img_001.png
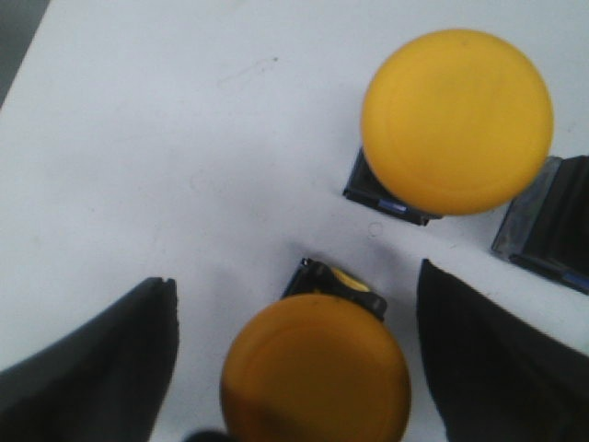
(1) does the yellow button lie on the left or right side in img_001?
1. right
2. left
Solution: 1.
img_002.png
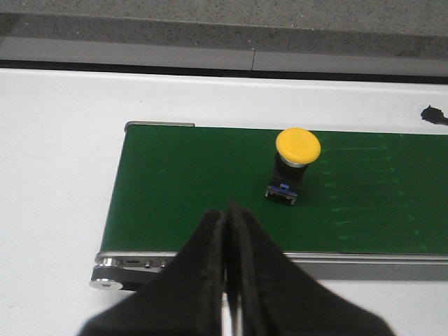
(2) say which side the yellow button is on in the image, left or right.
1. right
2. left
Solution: 1.
